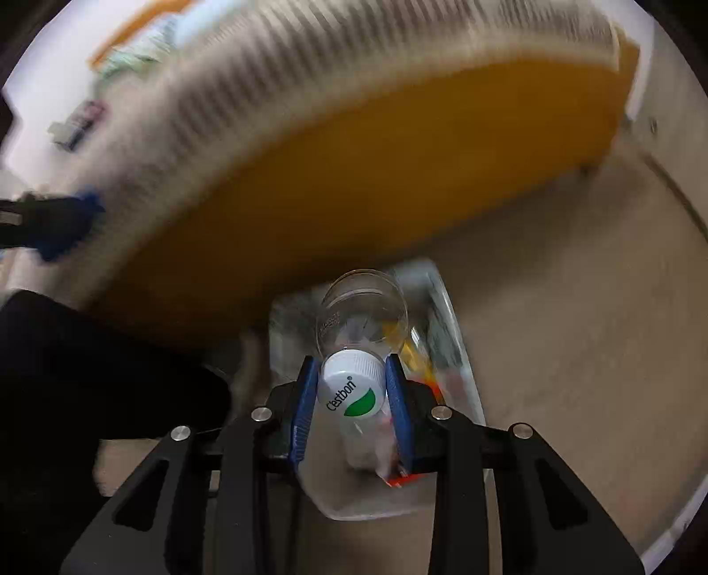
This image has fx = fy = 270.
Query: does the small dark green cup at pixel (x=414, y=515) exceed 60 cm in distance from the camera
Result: not in the image
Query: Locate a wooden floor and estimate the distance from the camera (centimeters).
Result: (x=575, y=310), 38.8 cm
